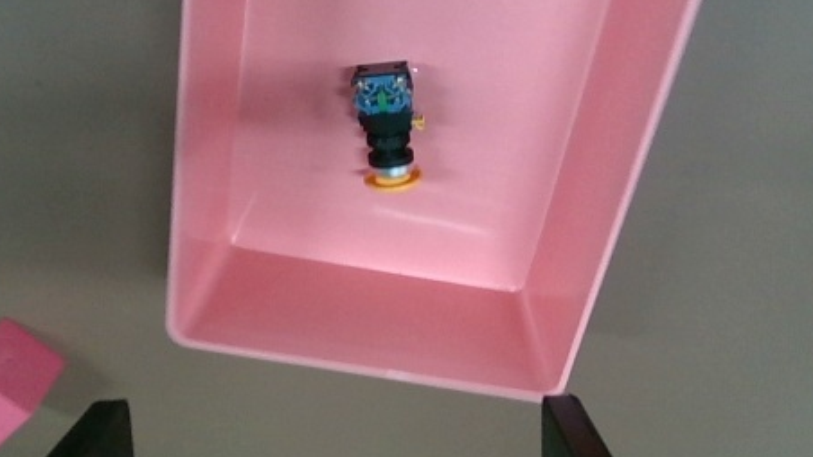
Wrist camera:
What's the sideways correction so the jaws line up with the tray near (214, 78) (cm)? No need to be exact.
The left-right offset of the tray near (214, 78) with respect to the end effector is 8 cm left.

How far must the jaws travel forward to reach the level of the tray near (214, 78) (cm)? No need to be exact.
The fingertips would draw even with the tray near (214, 78) after a forward move of 25 cm.

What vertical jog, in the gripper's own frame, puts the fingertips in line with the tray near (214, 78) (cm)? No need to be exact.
The up/down move of the end effector in its own frame that lines it up with the tray near (214, 78) is 8 cm up.

